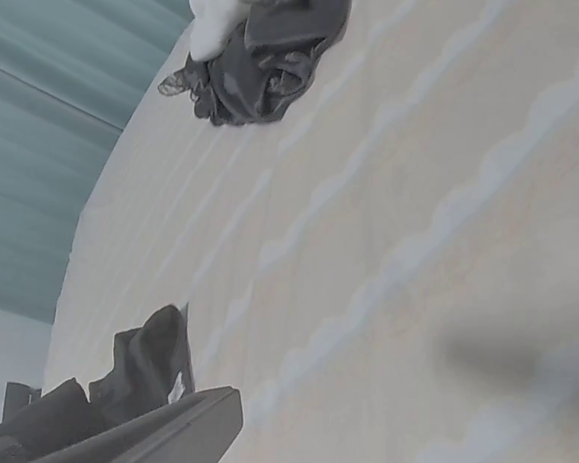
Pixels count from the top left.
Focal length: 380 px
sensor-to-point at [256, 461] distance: 20 centimeters
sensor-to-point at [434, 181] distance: 16 centimeters
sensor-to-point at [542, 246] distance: 11 centimeters
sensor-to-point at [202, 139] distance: 48 centimeters
